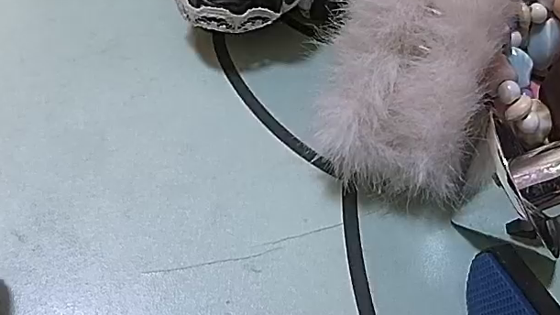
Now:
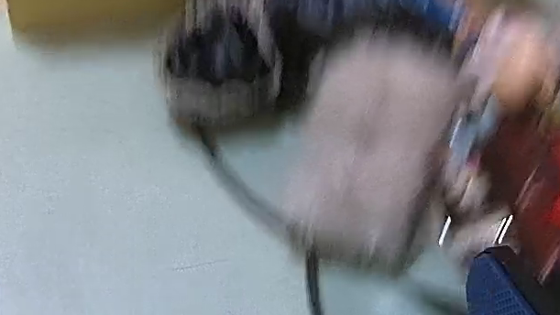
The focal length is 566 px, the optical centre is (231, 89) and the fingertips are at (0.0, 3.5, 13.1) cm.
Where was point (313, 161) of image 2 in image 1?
[349, 86]
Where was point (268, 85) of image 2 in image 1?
[295, 3]
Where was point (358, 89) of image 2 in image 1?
out of view
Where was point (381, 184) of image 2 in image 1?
[427, 111]
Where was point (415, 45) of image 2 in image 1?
out of view
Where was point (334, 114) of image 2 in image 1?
[370, 32]
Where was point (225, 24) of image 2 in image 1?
out of view
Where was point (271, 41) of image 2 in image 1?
out of view
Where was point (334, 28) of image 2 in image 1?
out of view
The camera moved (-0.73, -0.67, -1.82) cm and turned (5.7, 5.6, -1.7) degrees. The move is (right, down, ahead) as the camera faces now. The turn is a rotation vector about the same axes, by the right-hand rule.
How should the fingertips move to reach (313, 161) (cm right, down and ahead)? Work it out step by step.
Same point in image 1: (349, 86)
Lens distortion: small
Without the rotation = (349, 86) rotated by (-5.7, -5.6, 1.7) degrees = (292, 145)
Parallax in x = 292 - 313 = -21 px
Pixels from centre = 292 - 231 = 61 px
Depth = (focal length * move right - pixels from centre * move ahead) / parallax = (566 * (-0.73) - 61 * (-1.82)) / (-21) = (-413.18 - (-111.02)) / (-21) = -302.16 / (-21) = 14.4 cm
Right of the camera = (x - centre x) * depth / focal length = (313 - 231) * 14.4 / 566 = 2.1 cm
Down from the camera = (y - centre y) * depth / focal length = (161 - 89) * 14.4 / 566 = 1.8 cm
From the fingertips = (right, down, depth) - fingertips = (2.1, 1.8, 14.4) - (0.0, 3.5, 13.1) = (2.1, -1.7, 1.3) cm
If I closed now, would that point be between the fingertips? no
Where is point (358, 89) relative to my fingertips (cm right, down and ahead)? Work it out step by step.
Same point in image 1: out of view, so can't triangulate
Depth by eye ≈ 13.5 cm
Right of the camera = (x - centre x) * depth / focal length = (358 - 231) * 13.5 / 566 = 3.0 cm
Down from the camera = (y - centre y) * depth / focal length = (89 - 89) * 13.5 / 566 = 0.0 cm
From the fingertips = (right, down, depth) - fingertips = (3.0, 0.0, 13.5) - (0.0, 3.5, 13.1) = (3.0, -3.5, 0.4) cm
If I closed now, would that point be between the fingertips? no
